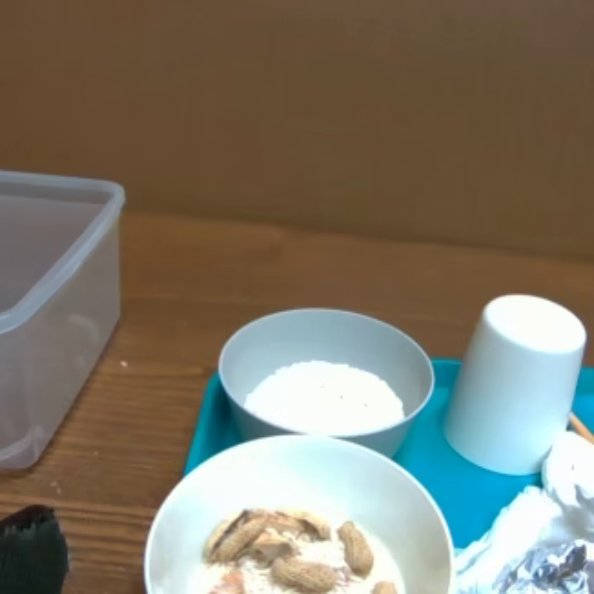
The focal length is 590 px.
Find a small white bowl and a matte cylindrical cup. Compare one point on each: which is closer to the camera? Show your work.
Small white bowl: at (303, 472), depth ~ 28.3 cm
Matte cylindrical cup: at (505, 421), depth ~ 32.5 cm
Comparison: 28.3 < 32.5
Answer: small white bowl
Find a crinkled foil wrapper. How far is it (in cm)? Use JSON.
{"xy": [562, 582], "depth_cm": 24.9}
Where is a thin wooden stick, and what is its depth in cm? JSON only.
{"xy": [574, 421], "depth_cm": 36.1}
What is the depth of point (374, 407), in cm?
35.2
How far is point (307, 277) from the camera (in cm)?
52.0
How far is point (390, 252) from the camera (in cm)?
58.4
